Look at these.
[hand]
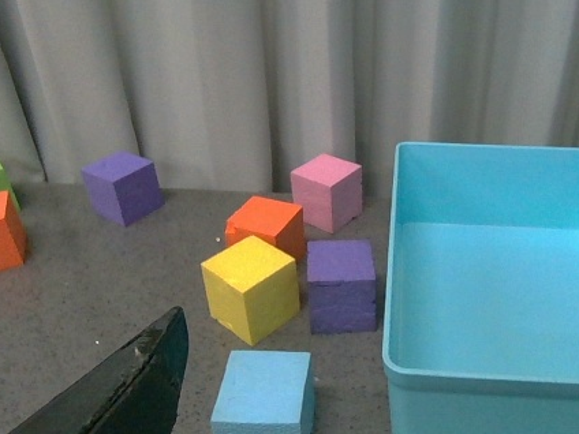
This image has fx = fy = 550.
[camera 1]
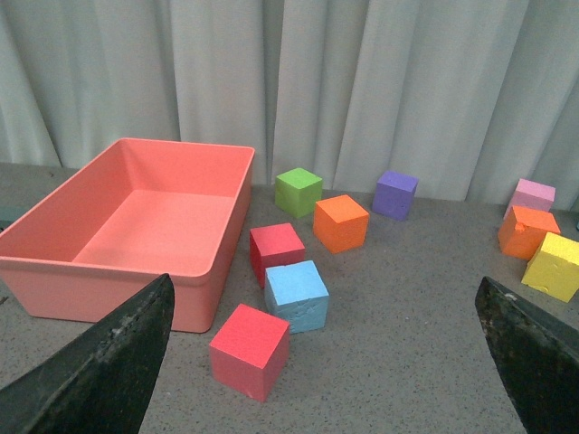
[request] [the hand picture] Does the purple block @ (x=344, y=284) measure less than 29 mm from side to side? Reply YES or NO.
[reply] NO
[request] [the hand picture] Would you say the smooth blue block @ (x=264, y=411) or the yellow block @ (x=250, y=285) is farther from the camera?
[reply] yellow block
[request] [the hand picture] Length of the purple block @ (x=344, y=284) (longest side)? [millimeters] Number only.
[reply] 82
